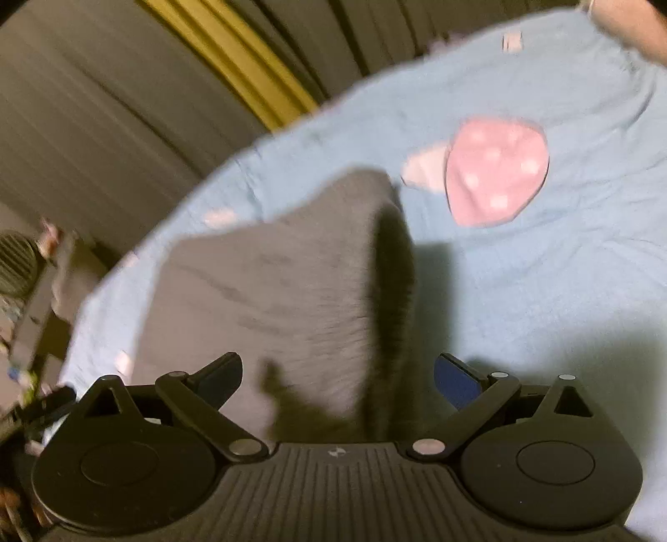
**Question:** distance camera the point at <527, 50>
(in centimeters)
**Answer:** The depth is 26.5 cm.

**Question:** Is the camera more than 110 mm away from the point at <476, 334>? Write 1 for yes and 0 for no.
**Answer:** 1

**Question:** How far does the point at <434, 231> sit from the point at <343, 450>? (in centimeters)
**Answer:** The distance is about 20.6 cm.

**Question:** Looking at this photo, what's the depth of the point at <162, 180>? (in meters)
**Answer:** Close to 1.278 m.

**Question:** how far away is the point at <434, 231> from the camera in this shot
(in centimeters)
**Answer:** Depth: 23.4 cm.

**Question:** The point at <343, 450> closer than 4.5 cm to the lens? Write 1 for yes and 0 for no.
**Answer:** 0

